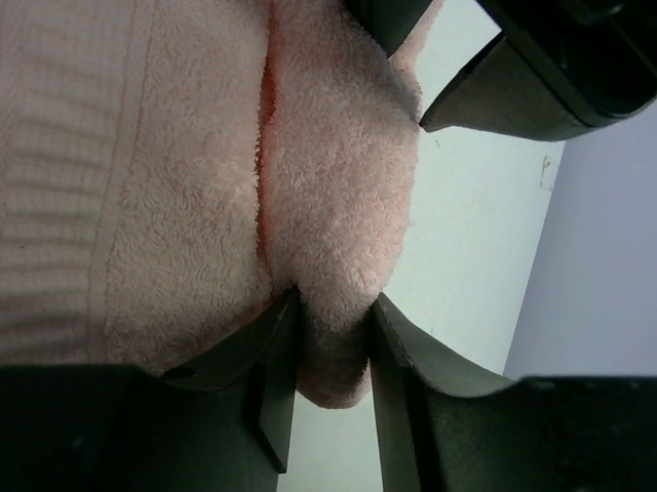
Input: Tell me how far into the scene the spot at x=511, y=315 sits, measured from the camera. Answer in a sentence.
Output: The spot at x=511, y=315 has a depth from the camera of 0.535 m.
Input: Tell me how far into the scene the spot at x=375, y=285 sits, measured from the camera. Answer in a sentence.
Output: The spot at x=375, y=285 has a depth from the camera of 0.127 m.
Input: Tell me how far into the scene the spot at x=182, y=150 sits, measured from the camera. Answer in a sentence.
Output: The spot at x=182, y=150 has a depth from the camera of 0.105 m.
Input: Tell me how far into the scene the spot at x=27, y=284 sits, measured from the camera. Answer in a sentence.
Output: The spot at x=27, y=284 has a depth from the camera of 0.087 m.
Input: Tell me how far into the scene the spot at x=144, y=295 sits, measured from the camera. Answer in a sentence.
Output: The spot at x=144, y=295 has a depth from the camera of 0.107 m.
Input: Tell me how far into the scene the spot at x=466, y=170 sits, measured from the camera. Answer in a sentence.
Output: The spot at x=466, y=170 has a depth from the camera of 0.316 m.
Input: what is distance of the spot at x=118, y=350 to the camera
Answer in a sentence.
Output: The depth at the spot at x=118, y=350 is 0.106 m.
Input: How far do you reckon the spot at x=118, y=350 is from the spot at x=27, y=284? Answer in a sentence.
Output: The 3D distance between the spot at x=118, y=350 and the spot at x=27, y=284 comes to 0.029 m.
